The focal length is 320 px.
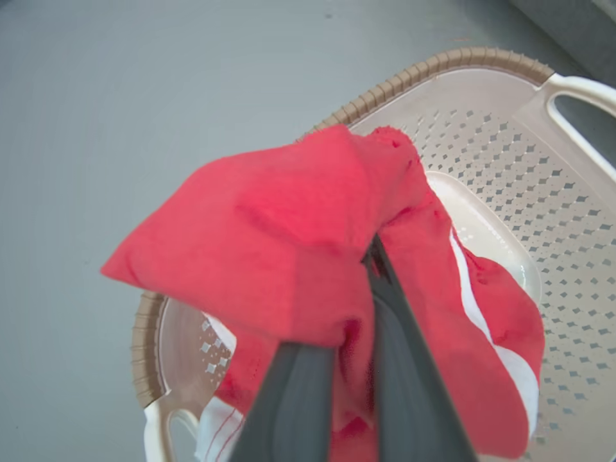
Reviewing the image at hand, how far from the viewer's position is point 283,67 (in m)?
0.38

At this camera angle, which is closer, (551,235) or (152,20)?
(551,235)

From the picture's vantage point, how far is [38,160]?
0.40 metres

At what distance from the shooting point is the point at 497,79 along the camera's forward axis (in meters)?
0.19

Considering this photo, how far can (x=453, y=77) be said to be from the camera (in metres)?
0.19

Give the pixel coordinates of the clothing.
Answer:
(293,256)

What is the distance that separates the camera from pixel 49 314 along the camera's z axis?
1.190 feet

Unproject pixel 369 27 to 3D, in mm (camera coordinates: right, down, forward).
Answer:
(77, -256, 377)

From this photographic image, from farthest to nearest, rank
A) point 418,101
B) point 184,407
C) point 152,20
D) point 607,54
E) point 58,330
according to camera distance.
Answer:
point 152,20, point 58,330, point 607,54, point 418,101, point 184,407

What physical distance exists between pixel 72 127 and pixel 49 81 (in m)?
0.08

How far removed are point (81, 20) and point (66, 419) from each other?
1.596ft

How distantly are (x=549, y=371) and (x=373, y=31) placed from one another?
1.329ft

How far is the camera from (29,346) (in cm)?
35.9

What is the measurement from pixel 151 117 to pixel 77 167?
4.02 inches

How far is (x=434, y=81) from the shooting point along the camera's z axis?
18.8 centimetres

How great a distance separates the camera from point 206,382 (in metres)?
0.19

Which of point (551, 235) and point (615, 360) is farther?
point (551, 235)

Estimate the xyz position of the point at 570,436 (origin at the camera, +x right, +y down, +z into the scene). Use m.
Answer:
(0.158, 0.126, 0.171)
